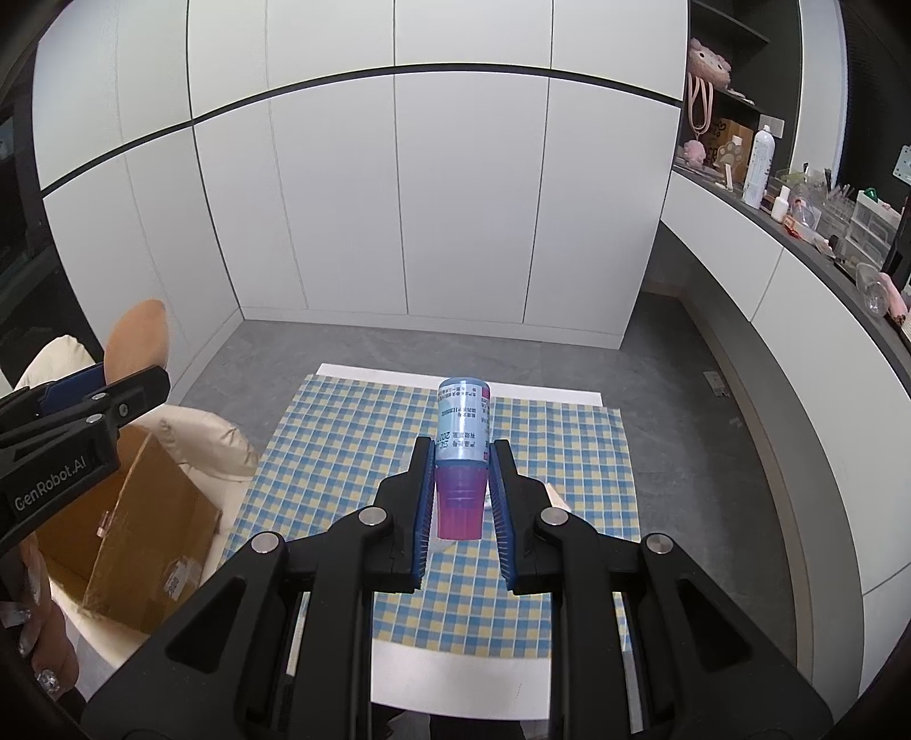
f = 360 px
<question>In this wrist-camera image, is the light blue label farther from the camera than the blue checked cloth seen at <343, 435> or closer to it? Return JSON.</question>
<answer>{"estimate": "closer"}</answer>
<question>Is the width of the light blue label shorter than 1.2 inches? Return JSON.</question>
<answer>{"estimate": true}</answer>
